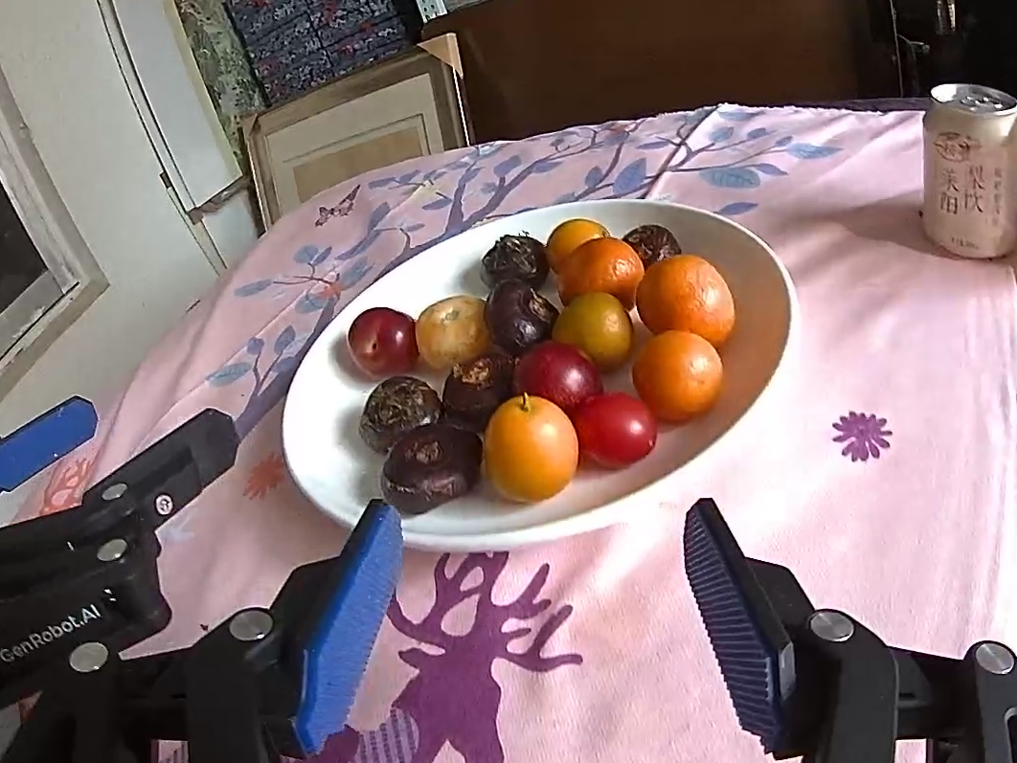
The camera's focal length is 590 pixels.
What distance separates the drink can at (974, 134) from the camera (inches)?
Approx. 9.0 inches.
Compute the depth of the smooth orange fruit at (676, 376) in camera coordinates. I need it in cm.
Approx. 22.5 centimetres.
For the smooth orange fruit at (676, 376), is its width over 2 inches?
No.
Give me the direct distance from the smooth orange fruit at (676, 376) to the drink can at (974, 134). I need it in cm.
Approx. 21.1 centimetres.
